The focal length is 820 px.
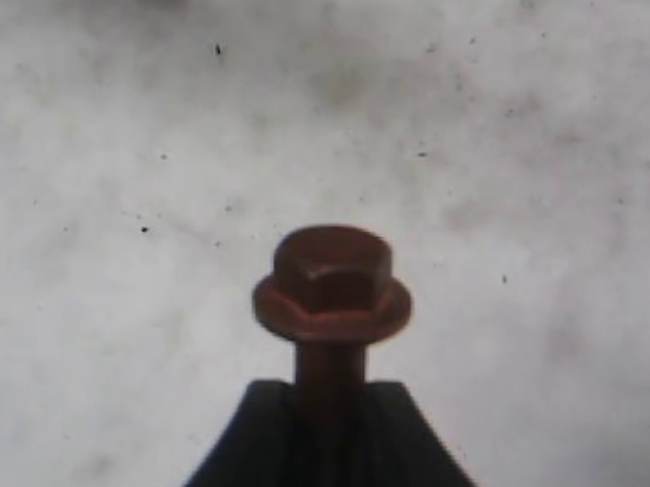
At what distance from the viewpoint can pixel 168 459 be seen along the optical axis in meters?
0.244

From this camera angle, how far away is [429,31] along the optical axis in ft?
0.838

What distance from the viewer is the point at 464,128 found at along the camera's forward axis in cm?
24.9

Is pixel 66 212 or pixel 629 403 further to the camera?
pixel 66 212

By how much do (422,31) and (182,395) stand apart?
0.439 ft

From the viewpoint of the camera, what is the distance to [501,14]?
254 millimetres

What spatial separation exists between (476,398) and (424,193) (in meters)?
0.062

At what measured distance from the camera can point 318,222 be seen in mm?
250

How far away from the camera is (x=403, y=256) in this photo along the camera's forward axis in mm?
246

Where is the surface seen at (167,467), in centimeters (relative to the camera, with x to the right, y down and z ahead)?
(-4.6, 6.5, 24.4)

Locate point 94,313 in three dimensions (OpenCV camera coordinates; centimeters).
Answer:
(-7.0, 2.1, 25.4)

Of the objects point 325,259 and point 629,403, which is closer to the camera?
point 325,259

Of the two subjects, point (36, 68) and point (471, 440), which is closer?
point (471, 440)

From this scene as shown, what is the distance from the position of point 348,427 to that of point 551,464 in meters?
0.144

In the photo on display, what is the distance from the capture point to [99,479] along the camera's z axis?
0.246 m

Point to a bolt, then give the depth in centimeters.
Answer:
(333, 286), 10.0 centimeters

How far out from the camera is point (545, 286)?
23.9 centimetres

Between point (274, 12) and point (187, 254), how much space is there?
82 mm
